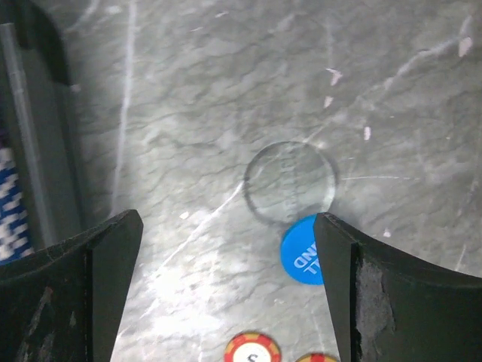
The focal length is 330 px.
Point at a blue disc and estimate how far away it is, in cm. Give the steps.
Location: (300, 253)
Edges: (297, 221), (303, 283)
Size in the image = √((303 − 297)² + (283 − 221)²) = 62 px
Real size ≈ 4.2 cm
Depth = focal length × real size ÷ size in the image = 330 × 4.2 ÷ 62 = 22.4 cm
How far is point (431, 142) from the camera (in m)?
0.203
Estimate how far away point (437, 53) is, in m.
0.195
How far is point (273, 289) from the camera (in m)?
0.223
